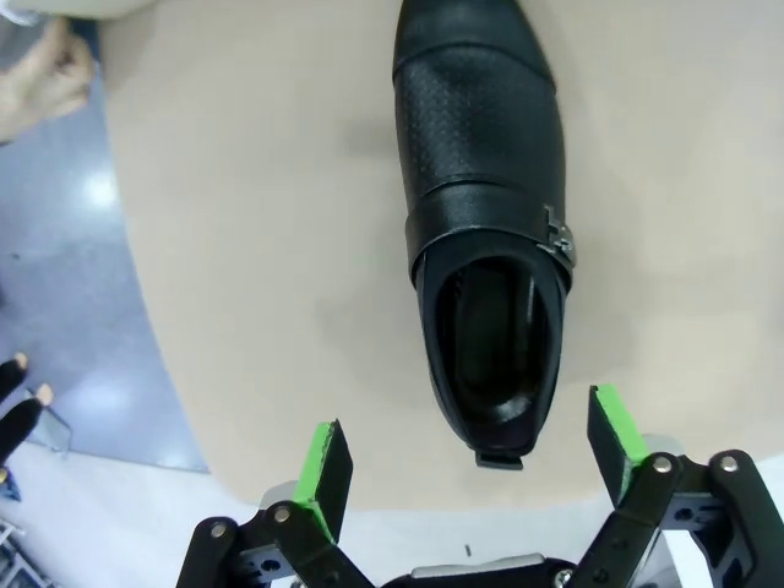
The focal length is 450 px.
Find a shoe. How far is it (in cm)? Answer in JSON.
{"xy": [480, 134], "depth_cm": 18.7}
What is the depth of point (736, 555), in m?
0.063
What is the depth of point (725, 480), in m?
0.075
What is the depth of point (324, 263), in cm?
28.6
